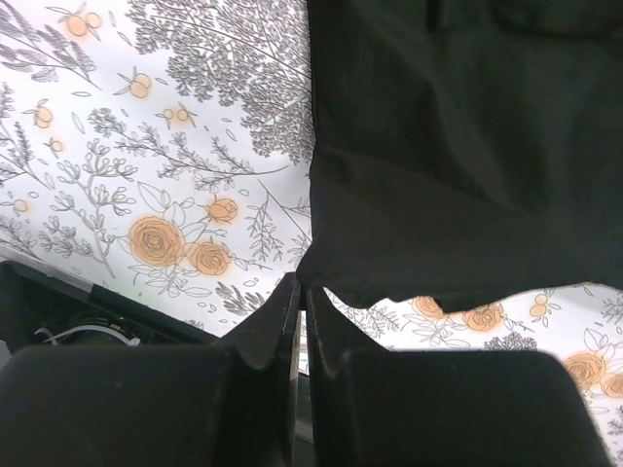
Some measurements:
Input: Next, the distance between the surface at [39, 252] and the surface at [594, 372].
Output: 45.5 cm
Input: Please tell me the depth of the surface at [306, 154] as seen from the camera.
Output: 25.3 cm
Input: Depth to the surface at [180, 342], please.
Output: 30.4 cm
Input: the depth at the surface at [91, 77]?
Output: 23.6 cm
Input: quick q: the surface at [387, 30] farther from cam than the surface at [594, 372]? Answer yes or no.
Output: No
